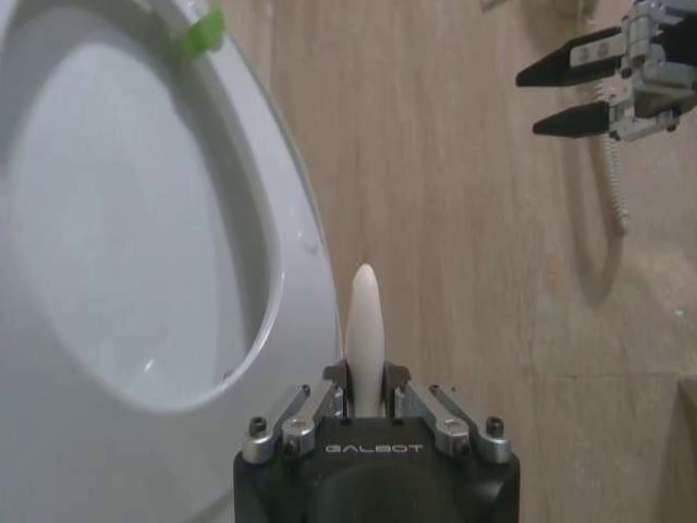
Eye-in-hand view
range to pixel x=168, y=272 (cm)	32.2
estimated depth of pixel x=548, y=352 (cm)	54.3
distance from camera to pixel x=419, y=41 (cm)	75.7
